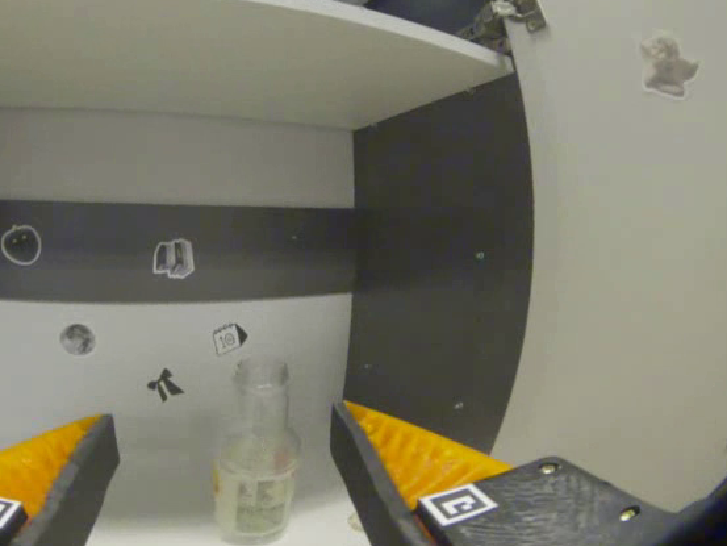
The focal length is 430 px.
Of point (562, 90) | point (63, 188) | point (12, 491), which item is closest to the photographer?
point (12, 491)

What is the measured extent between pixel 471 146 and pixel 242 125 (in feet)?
0.863

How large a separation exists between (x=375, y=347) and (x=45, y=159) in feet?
1.483

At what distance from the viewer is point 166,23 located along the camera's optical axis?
0.192m

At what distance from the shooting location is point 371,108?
0.426 m

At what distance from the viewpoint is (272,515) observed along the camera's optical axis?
28.6cm

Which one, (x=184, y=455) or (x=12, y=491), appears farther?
(x=184, y=455)

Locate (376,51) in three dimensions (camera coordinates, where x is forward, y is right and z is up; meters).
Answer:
(0.274, 0.021, 0.181)

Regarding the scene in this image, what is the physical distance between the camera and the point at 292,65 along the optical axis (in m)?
0.288

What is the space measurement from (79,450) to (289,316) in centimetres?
40.0

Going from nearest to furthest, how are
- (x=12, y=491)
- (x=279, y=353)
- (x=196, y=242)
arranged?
1. (x=12, y=491)
2. (x=196, y=242)
3. (x=279, y=353)

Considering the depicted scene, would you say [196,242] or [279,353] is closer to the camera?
[196,242]

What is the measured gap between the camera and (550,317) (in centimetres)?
30.3

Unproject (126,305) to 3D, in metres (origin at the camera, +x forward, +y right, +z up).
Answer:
(0.394, -0.245, -0.048)

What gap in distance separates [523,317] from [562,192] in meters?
0.113

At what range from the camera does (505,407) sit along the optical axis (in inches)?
13.41

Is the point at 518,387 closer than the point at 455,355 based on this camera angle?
Yes

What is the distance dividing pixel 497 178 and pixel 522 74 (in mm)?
101

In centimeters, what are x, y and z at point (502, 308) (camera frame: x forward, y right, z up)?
(35.2, 12.3, -3.8)

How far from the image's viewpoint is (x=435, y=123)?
15.88 inches

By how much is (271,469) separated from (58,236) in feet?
1.072

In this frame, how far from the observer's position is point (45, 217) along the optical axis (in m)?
0.330

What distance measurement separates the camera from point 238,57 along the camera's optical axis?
0.858 ft
